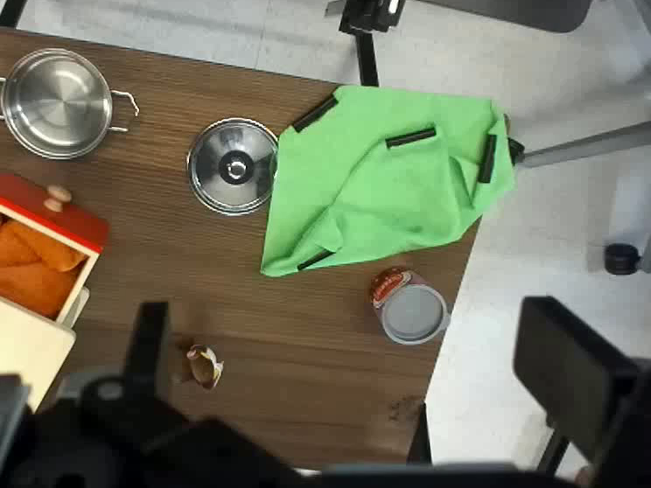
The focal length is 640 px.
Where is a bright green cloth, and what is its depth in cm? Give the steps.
Pixel: (372, 202)
Edge pixels: (273, 187), (508, 146)
Size in pixels = √((508 − 273)² + (187 − 146)²) = 239 px
Physical size ≈ 22.6 cm
Distance from the camera = focal length × physical size / size in pixels = 640 × 22.6 / 239 = 60.5 cm
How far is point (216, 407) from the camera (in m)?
0.740
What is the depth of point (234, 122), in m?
0.627
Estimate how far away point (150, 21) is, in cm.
119.5
